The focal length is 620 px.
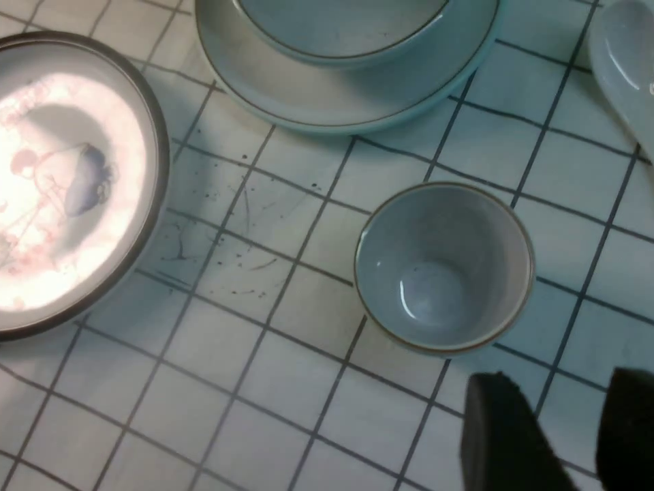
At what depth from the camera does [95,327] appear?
351 mm

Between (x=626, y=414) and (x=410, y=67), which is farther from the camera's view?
(x=410, y=67)

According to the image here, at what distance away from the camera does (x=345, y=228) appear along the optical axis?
0.343 metres

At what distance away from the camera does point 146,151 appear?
14.33 inches

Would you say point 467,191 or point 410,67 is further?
point 410,67

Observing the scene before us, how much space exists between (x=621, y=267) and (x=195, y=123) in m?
0.251

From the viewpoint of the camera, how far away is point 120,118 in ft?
1.229

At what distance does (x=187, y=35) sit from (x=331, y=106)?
113mm

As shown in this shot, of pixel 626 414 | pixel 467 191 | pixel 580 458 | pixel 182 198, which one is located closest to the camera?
pixel 626 414

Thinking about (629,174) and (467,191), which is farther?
(629,174)

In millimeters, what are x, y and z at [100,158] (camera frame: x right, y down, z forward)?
(-135, -52, 373)

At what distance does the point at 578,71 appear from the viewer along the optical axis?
0.344m

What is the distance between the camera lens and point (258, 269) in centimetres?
34.4

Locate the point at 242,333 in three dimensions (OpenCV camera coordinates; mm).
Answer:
(-46, 48, 337)

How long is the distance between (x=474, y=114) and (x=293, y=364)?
170mm

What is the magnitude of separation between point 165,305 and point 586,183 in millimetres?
238

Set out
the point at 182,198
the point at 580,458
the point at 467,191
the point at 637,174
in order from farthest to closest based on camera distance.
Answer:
the point at 182,198 > the point at 637,174 > the point at 580,458 > the point at 467,191

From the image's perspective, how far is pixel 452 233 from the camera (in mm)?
294

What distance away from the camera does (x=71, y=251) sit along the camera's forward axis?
1.181ft

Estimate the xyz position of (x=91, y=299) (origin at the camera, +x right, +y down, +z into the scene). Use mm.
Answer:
(-127, 29, 334)

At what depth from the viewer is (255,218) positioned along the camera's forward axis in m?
0.352

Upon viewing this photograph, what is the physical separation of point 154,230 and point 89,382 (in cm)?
9.1

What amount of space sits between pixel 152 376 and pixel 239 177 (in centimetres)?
12.1
